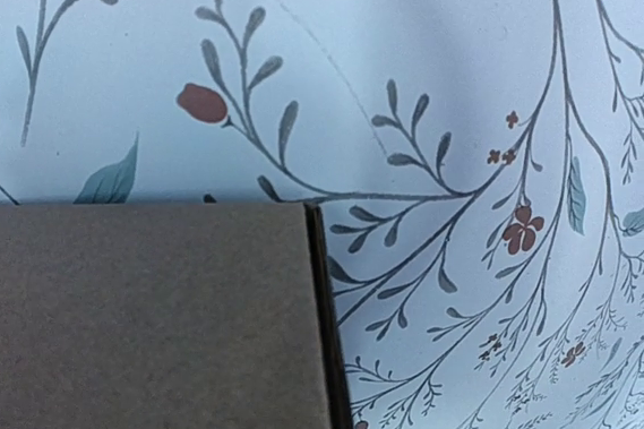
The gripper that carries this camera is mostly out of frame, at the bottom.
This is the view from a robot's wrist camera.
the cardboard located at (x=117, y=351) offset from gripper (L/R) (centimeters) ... left by 2.7
